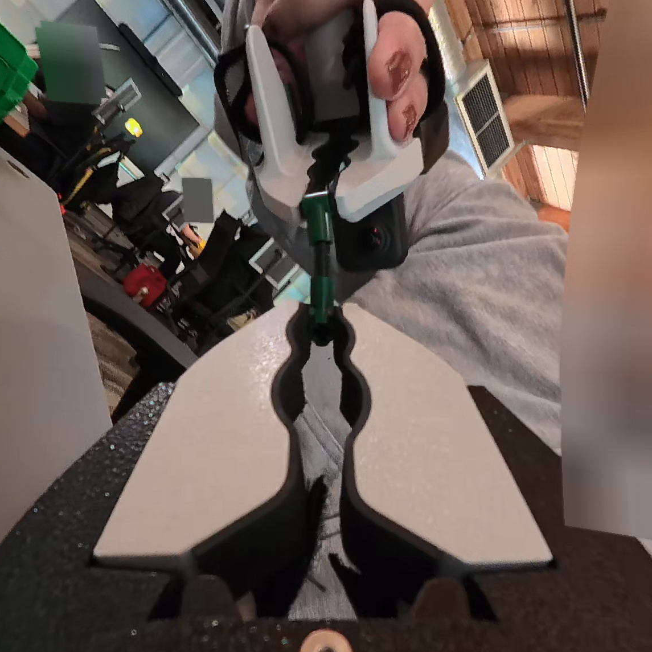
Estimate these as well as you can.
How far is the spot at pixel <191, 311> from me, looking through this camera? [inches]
119in
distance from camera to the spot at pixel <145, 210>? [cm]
434cm
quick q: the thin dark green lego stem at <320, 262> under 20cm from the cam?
yes
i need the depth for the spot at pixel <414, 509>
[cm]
7cm
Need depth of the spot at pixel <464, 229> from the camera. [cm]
40cm
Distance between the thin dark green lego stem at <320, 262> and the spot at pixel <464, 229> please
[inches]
12in
